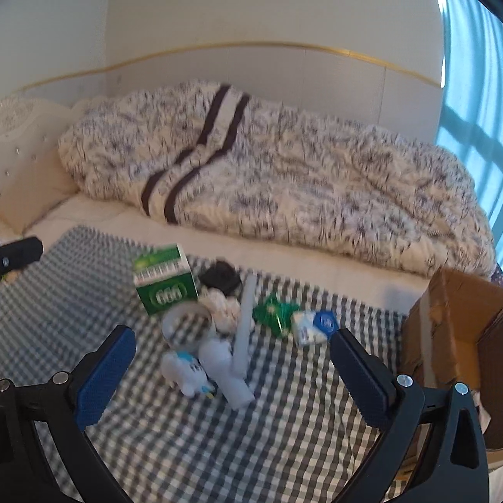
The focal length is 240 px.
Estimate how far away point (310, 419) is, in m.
0.251
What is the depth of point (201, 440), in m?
0.237
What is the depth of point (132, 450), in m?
0.205
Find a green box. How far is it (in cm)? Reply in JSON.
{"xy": [163, 276], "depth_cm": 34.7}
